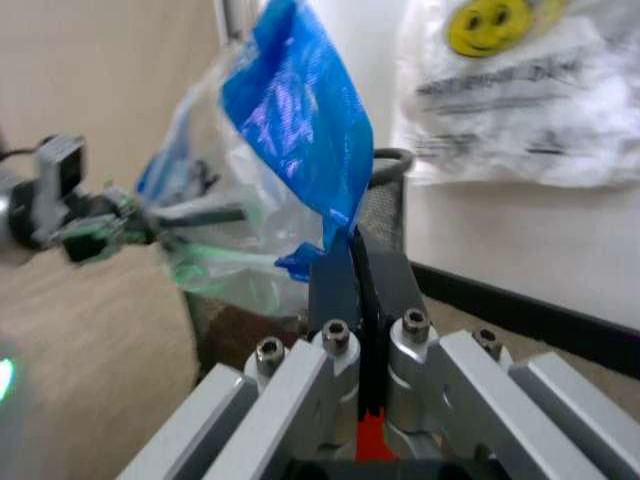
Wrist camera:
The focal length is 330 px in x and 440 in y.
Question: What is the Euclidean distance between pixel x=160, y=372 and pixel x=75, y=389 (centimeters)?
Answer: 16.9 centimeters.

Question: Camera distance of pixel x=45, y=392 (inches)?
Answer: 24.9 inches.

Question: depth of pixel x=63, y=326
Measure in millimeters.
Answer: 861 millimeters.

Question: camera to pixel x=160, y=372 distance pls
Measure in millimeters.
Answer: 614 millimeters.

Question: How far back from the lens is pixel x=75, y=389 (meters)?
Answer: 0.617 meters.

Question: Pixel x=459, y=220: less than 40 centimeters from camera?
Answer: No.

